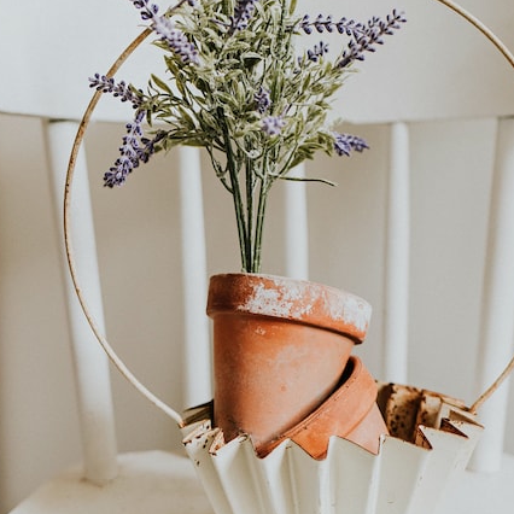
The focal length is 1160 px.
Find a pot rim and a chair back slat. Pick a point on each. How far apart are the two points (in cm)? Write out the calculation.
Pot rim: pixel (290, 302), depth ≈ 62.8 cm
Chair back slat: pixel (80, 326), depth ≈ 81.3 cm
Gap in the image plane ≈ 15.2 cm
Depth gap = 81.3 - 62.8 = 18.5 cm
Straight-line distance = √(gap in the image plane² + depth gap²) = √(15.2² + 18.5²) = 23.9 cm
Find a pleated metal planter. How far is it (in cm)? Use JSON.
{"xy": [344, 485], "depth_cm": 60.7}
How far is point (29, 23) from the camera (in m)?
0.78
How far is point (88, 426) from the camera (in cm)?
81.6
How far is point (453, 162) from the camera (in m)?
0.96
